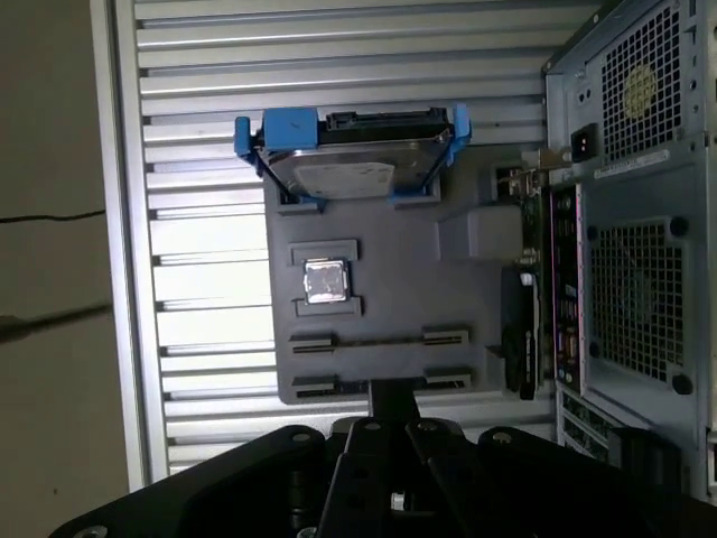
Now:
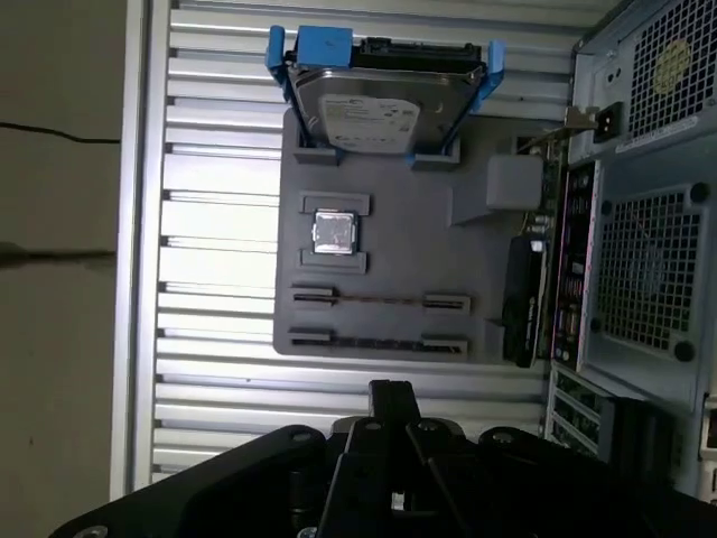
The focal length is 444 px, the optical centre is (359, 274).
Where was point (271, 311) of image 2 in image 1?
[273, 362]
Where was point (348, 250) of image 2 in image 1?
[342, 297]
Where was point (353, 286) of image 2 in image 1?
[351, 330]
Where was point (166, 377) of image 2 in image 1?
[178, 439]
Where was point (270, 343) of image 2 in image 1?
[275, 394]
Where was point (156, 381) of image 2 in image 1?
[168, 444]
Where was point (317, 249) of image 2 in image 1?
[311, 299]
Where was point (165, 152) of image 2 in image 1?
[150, 220]
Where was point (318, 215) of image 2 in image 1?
[308, 266]
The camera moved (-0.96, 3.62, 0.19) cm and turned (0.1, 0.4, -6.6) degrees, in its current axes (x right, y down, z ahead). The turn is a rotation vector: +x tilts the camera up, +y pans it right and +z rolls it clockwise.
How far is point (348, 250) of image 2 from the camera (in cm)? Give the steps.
In image 1: (342, 297)
Lens distortion: small
With the camera's turn undone = (342, 297) rotated by (-0.1, -0.4, 6.6) degrees = (336, 295)
Disparity in y = 295 - 250 = 45 px
Pixels from centre = 295 - 274 = 21 px
Depth = (focal length · move down - pixels from centre · move ahead) / disparity = (444 · 3.62 - 21 · 0.19) / 45 = (1607.28 - 3.99) / 45 = 1603.29 / 45 = 35.6 cm
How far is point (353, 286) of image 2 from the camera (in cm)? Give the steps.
In image 1: (351, 330)
Lens distortion: small
With the camera's turn undone = (351, 330) rotated by (-0.1, -0.4, 6.6) degrees = (341, 329)
Disparity in y = 329 - 286 = 43 px
Pixels from centre = 329 - 274 = 55 px
Depth = (focal length · move down - pixels from centre · move ahead) / disparity = (444 · 3.62 - 55 · 0.19) / 43 = (1607.28 - 10.45) / 43 = 1596.83 / 43 = 37.1 cm
